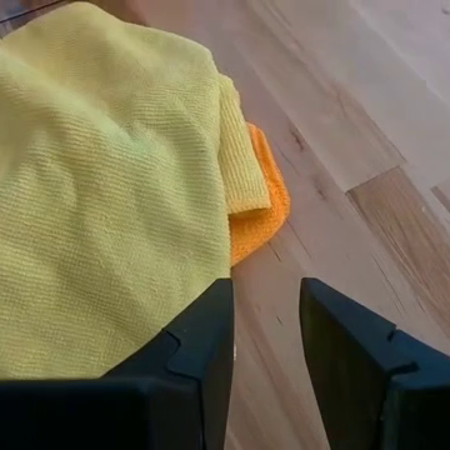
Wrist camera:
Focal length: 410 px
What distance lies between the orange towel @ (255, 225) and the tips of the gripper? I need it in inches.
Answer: Roughly 4 inches.
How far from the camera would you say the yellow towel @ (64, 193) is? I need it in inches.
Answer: Roughly 7 inches.
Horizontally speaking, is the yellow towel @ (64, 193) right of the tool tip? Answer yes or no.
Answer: No.
